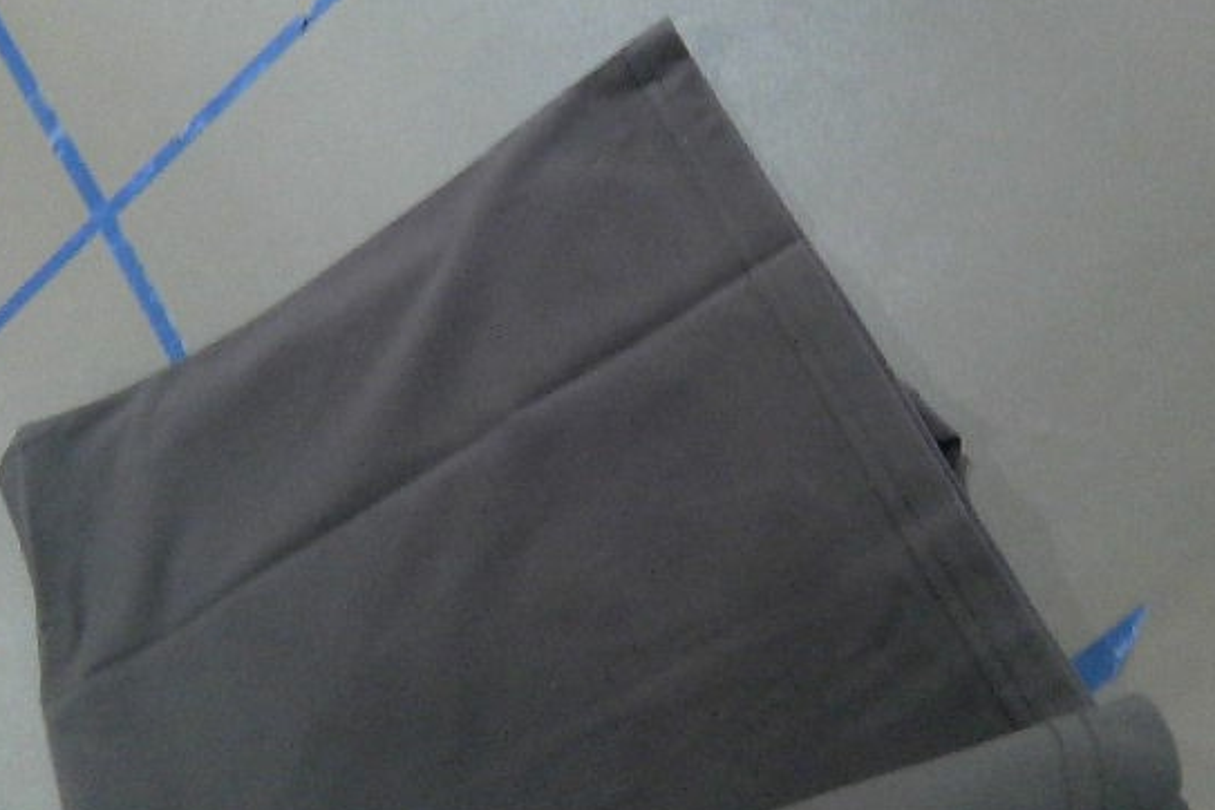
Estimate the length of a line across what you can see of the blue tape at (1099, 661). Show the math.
Actual size ≈ 2.0 cm
Edges: (1082, 677), (1140, 631)
Size in the image = √((1140 − 1082)² + (677 − 631)²) = 74 px
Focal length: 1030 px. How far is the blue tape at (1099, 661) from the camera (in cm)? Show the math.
Distance = focal length × actual size / size in the image = 1030 × 2.0 / 74 = 27.8 cm
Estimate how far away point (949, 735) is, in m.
0.298
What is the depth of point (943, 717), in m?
0.299
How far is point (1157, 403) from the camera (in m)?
0.302
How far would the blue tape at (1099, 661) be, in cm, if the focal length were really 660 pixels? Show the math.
Distance = focal length × actual size / size in the image = 660 × 2.0 / 74 = 17.8 cm
